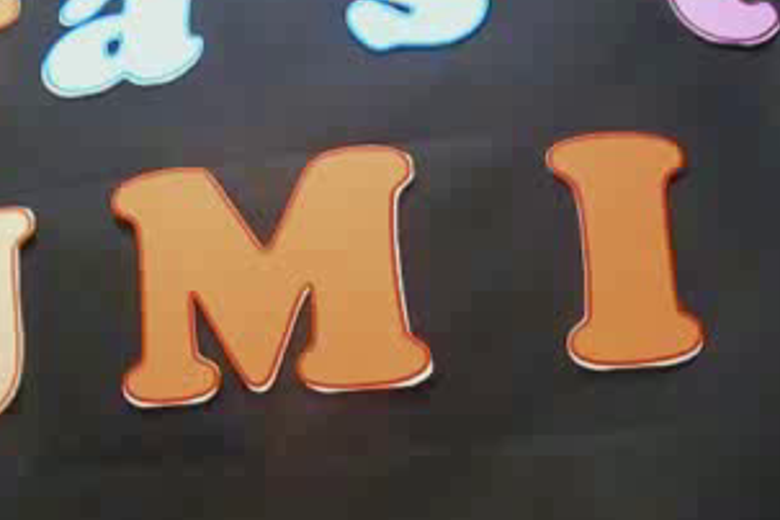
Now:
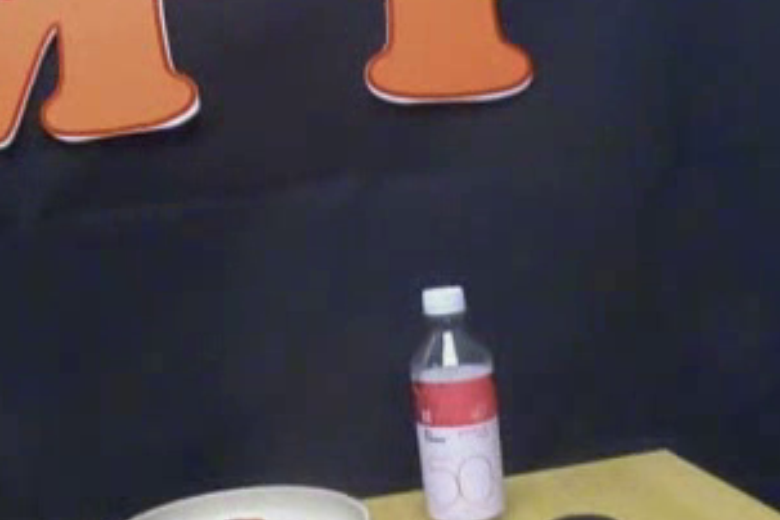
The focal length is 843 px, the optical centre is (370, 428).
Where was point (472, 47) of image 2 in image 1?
[655, 317]
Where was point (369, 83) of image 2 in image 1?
[570, 351]
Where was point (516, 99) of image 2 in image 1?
[689, 363]
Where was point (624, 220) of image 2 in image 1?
[774, 458]
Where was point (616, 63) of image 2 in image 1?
[770, 322]
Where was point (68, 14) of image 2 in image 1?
[319, 275]
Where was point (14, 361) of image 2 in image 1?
out of view
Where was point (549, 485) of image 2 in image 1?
out of view
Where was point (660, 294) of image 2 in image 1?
out of view
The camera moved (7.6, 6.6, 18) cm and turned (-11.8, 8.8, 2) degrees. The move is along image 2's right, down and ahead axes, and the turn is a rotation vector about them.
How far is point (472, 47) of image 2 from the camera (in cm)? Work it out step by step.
Same point in image 1: (655, 317)
Lens distortion: too large to triangulate
Depth: about 70.7 cm
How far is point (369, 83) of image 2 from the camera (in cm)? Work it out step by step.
Same point in image 1: (570, 351)
Lens distortion: too large to triangulate
Depth: about 70.7 cm
